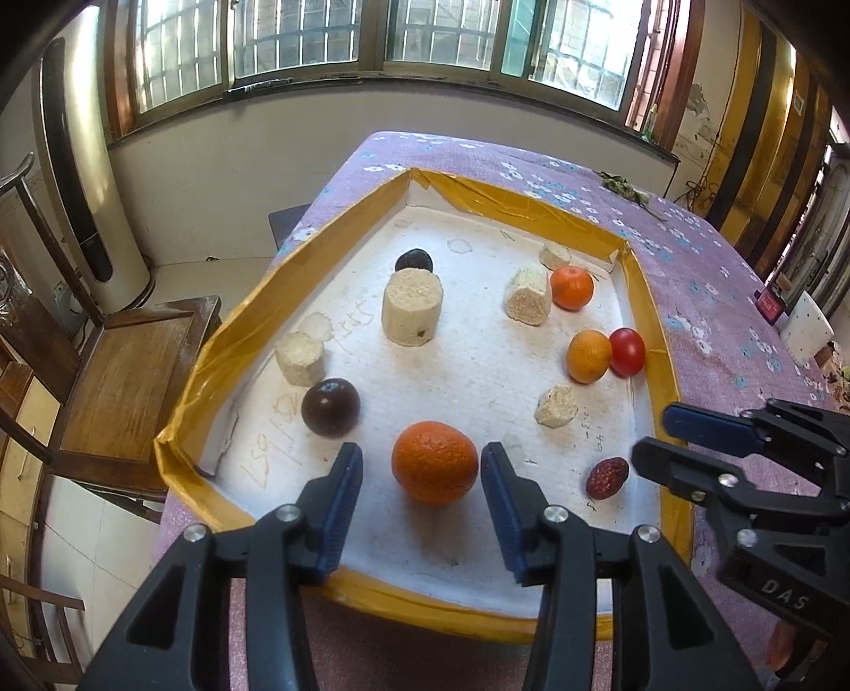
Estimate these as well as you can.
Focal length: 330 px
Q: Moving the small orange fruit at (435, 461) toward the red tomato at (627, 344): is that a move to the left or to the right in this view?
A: Right.
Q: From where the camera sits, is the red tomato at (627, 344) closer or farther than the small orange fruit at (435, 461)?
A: Farther.
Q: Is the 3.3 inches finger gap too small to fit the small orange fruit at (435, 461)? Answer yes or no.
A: No.
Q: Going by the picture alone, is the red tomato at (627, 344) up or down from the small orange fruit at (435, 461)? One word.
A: Up.
